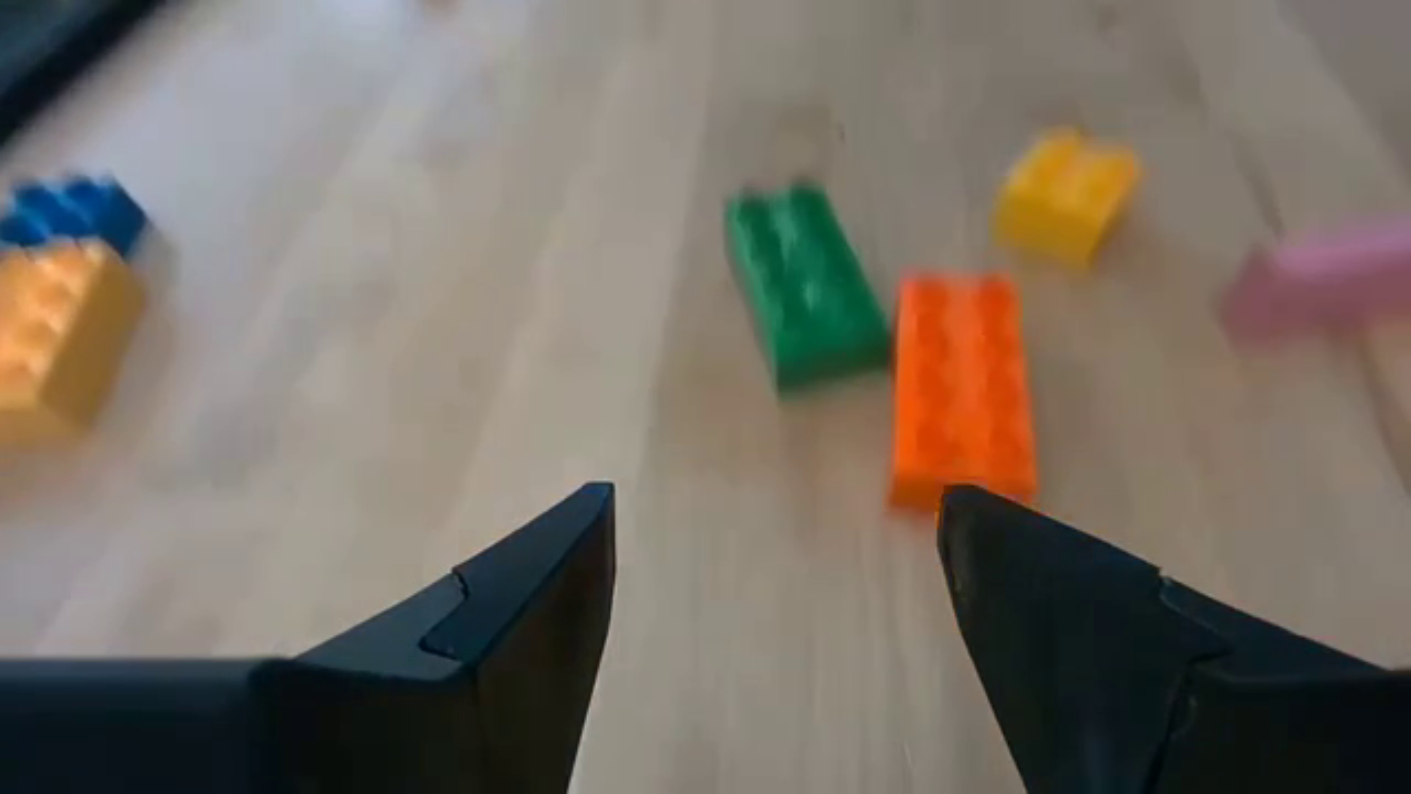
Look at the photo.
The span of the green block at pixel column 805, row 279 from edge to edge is 3.3 centimetres.
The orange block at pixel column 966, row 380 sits 17.6 centimetres from the camera.
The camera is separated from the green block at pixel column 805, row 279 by 20.1 centimetres.
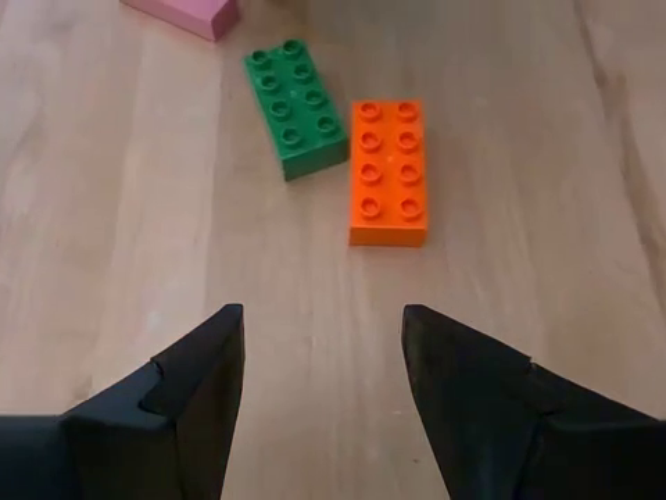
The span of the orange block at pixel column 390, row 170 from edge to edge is 3.0 centimetres.
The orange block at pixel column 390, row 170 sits 19.0 centimetres from the camera.
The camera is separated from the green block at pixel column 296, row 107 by 20.6 centimetres.
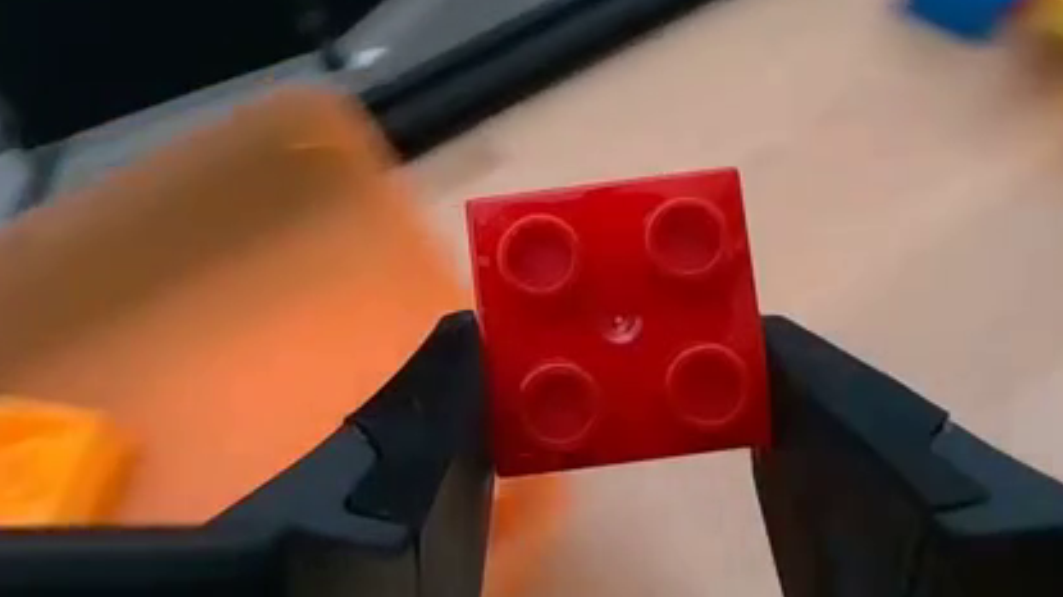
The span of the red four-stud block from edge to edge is 3.0 centimetres.
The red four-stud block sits 9.1 centimetres from the camera.
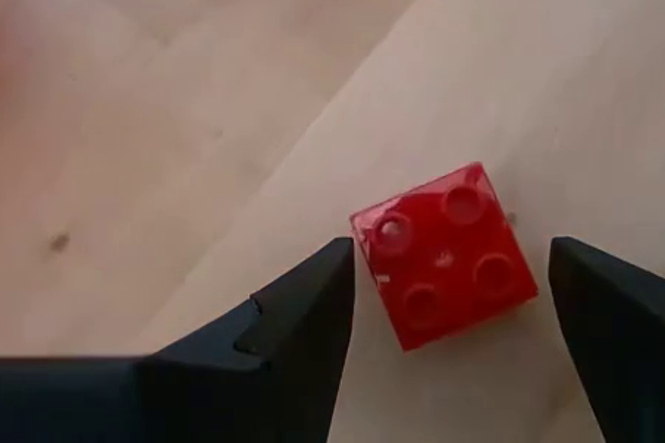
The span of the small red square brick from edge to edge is 3.1 centimetres.
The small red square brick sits 9.9 centimetres from the camera.
